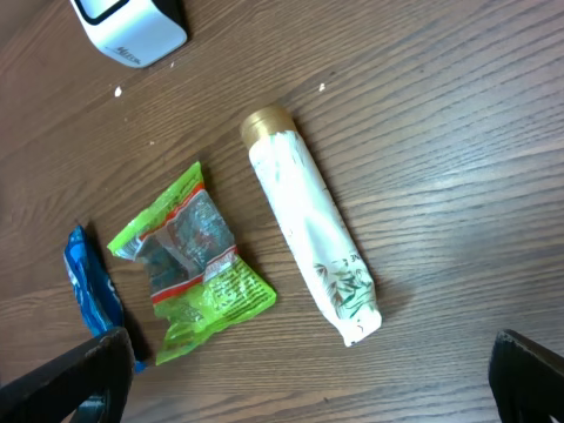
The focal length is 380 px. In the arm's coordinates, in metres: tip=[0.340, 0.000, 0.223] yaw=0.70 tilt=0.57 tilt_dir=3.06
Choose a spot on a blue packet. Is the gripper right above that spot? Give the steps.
Blue packet: at (99, 303)
Where the gripper would land: (430, 243)
Gap right in the image: about -0.367 m
Gap up in the image: about -0.088 m
Image right, in the arm's axes = (cos(yaw), sin(yaw)) = (cos(0.70), sin(0.70)) = (0.765, 0.644)
Image up, in the arm's axes = (-sin(yaw), cos(yaw)) = (-0.644, 0.765)
Move = gap right * image right + gap up * image up = -0.367 * (0.765, 0.644) + (-0.088) * (-0.644, 0.765) = (-0.224, -0.304) m
Goal = tip + move = (0.340, 0.000) + (-0.224, -0.304) = (0.116, -0.304) m
Distance to move = sqrt((-0.224)^2 + (-0.304)^2) = 0.378 m
Lined up (within 0.02 m)? 0.378 >= 0.02, so no
